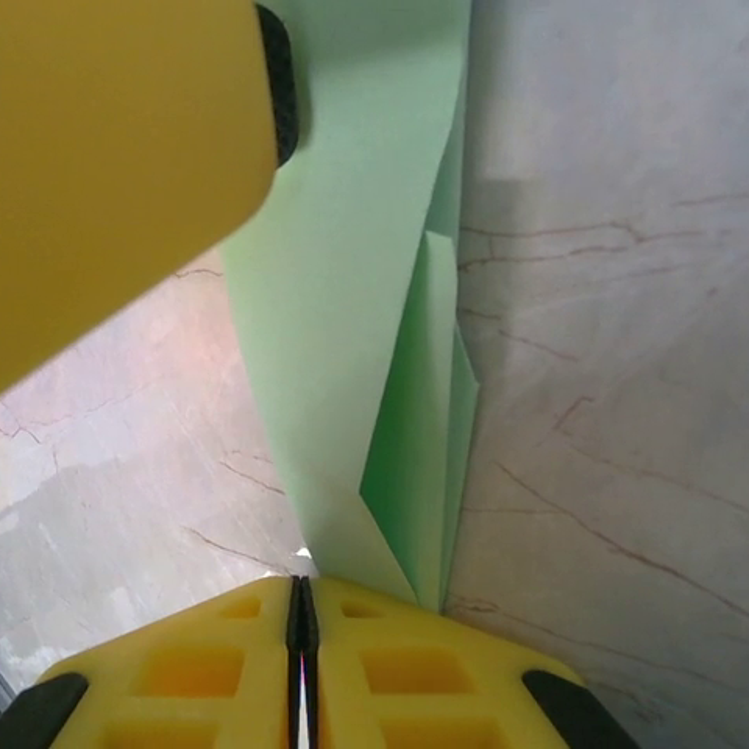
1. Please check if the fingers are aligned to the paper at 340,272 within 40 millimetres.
no
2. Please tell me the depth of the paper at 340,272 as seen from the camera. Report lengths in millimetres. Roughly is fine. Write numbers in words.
seventy-two millimetres
